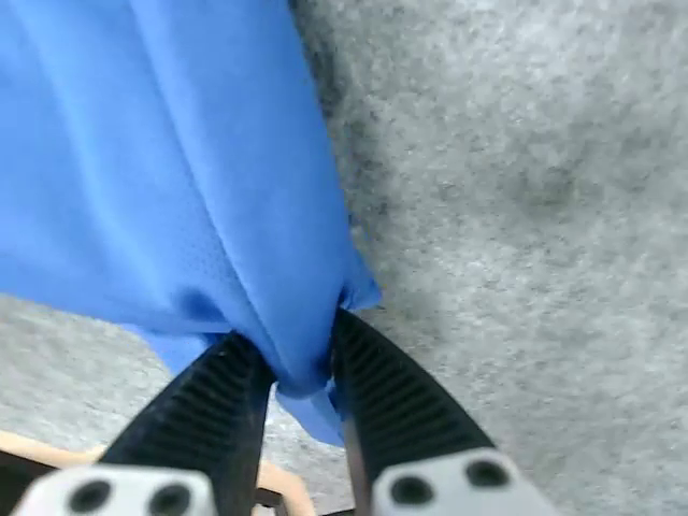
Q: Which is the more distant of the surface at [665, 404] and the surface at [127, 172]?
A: surface at [665, 404]
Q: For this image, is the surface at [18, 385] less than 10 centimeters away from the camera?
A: Nope.
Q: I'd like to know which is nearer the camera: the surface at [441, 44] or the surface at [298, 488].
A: surface at [441, 44]
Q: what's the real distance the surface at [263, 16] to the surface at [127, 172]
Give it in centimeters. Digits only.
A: 5.6
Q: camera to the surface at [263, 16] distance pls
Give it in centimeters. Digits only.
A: 10.0
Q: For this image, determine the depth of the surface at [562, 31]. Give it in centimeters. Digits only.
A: 10.9
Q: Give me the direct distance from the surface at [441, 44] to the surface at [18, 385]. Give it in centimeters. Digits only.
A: 23.6
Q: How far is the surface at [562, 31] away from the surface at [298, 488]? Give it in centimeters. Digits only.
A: 24.3
